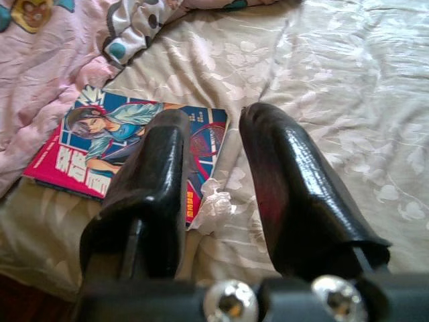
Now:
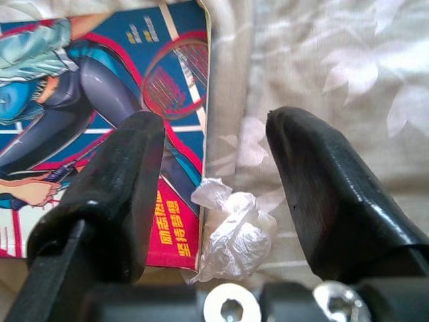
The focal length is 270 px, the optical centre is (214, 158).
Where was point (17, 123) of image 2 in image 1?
[125, 141]
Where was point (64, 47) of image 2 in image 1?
[156, 114]
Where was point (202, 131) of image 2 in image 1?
[213, 165]
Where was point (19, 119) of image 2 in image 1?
[126, 140]
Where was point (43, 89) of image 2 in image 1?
[141, 130]
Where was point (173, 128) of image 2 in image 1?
[199, 161]
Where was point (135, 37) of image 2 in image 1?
[193, 118]
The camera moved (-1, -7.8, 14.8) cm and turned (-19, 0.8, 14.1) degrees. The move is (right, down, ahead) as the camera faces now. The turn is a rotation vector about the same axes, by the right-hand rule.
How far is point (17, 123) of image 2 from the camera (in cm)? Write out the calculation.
Match in image 1: (125, 141)
Lens distortion: small
With the camera's turn undone = (125, 141) rotated by (19, -0.8, -14.1) degrees = (102, 72)
Disparity in x = 102 - 17 = 85 px
Pixels from centre = 102 - 214 = -112 px
Depth = (focal length · move right - pixels from centre · move ahead) / disparity = (270 · (-1) - (-112) · 14.8) / 85 = (-270 - (-1657.6)) / 85 = 1387.6 / 85 = 16.3 cm
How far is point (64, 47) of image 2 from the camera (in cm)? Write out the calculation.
Match in image 1: (156, 114)
Lens distortion: small
With the camera's turn undone = (156, 114) rotated by (19, -0.8, -14.1) degrees = (124, 32)
Disparity in x = 124 - 64 = 60 px
Pixels from centre = 124 - 214 = -90 px
Depth = (focal length · move right - pixels from centre · move ahead) / disparity = (270 · (-1) - (-90) · 14.8) / 60 = (-270 - (-1332)) / 60 = 1062 / 60 = 17.7 cm
